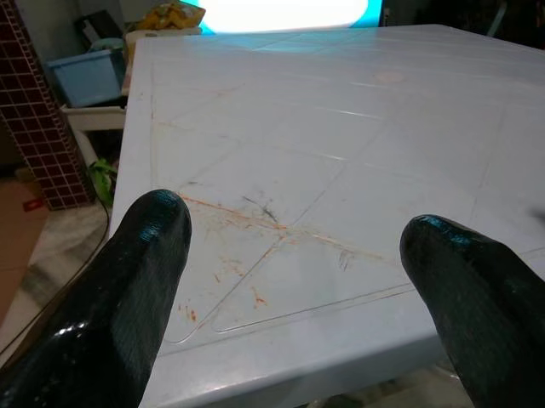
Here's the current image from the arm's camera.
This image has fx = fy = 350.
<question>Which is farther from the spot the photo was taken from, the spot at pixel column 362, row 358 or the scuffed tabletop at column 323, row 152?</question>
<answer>The scuffed tabletop at column 323, row 152 lies farther out.</answer>
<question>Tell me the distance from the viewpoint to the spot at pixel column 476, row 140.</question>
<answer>Estimated at 35.6cm.</answer>
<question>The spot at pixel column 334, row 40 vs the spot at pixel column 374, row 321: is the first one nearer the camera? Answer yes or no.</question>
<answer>No</answer>
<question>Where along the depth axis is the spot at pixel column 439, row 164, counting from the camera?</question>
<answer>The camera is 31.9cm from the spot at pixel column 439, row 164.</answer>
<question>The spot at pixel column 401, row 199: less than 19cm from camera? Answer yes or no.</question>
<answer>No</answer>
